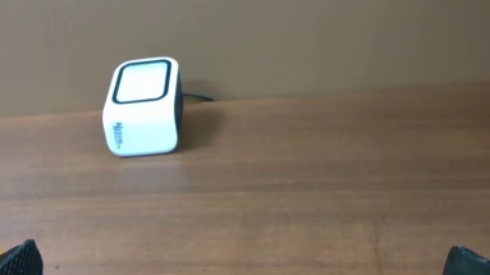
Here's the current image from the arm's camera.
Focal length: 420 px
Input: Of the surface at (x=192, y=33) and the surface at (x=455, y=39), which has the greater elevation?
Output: The surface at (x=192, y=33) is higher.
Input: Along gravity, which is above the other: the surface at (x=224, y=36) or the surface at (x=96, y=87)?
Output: It's the surface at (x=224, y=36).
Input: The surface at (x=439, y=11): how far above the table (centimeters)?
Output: Its height is 10.8 cm.
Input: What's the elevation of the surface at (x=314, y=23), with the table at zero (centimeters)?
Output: It's 10.5 cm up.
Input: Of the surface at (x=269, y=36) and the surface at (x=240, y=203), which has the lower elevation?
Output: It's the surface at (x=240, y=203).
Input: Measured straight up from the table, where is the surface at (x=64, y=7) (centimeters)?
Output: Its height is 16.4 cm.
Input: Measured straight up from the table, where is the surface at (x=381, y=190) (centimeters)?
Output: It's 0.0 cm up.
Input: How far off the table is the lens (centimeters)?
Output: It's 25.9 cm up.
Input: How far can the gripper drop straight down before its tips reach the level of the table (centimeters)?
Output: The drop is 18.6 cm.
